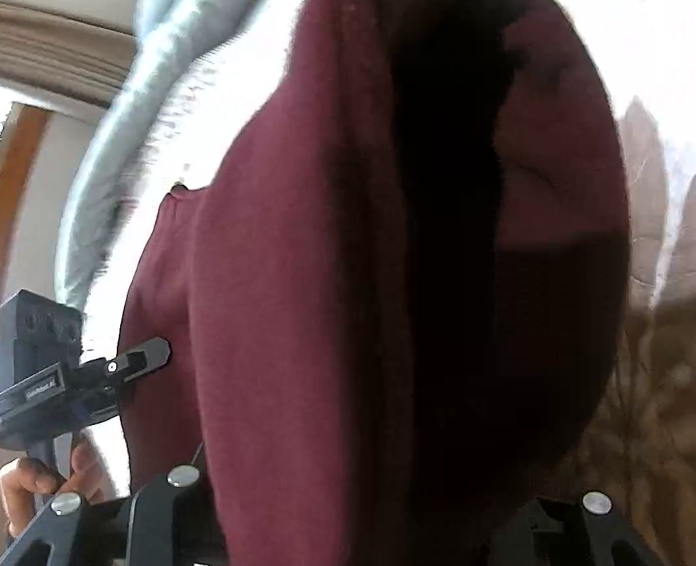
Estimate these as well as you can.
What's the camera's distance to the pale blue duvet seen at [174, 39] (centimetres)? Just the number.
55.4
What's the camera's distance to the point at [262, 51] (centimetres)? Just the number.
45.4
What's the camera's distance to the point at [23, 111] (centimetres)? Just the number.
100.1
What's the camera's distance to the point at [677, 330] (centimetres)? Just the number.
9.6
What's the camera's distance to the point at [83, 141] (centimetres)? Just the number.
116.4
